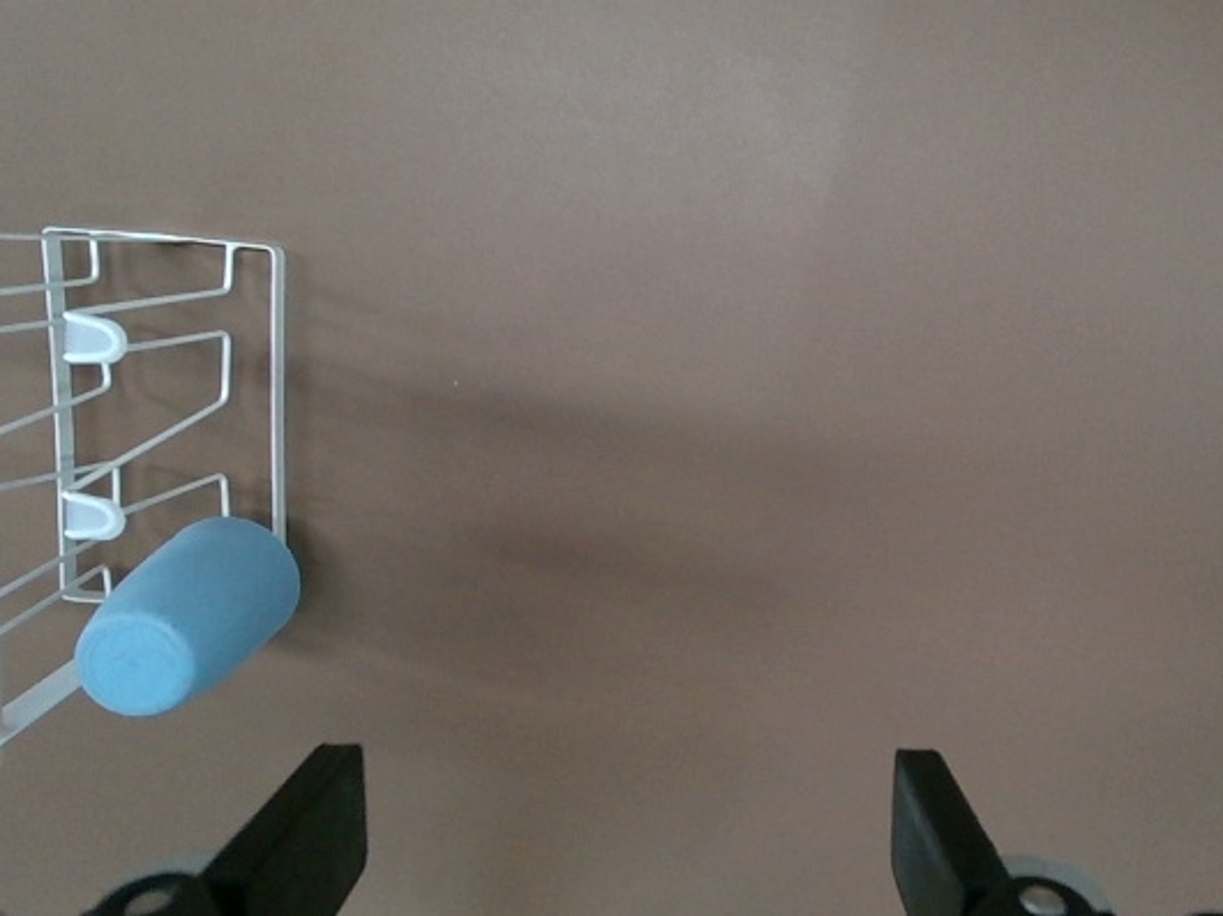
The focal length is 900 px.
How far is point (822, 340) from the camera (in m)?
0.533
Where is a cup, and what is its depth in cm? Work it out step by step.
Position in the image: (188, 614)
Opposite edges: (90, 698), (279, 540)
Span in the image = √((279 − 90)² + (698 − 540)²) = 246 px
Actual span ≈ 12.6 cm
Distance from the camera = focal length × actual span / span in the image = 900 × 12.6 / 246 = 46.1 cm
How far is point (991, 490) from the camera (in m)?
0.556
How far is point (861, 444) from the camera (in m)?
0.547
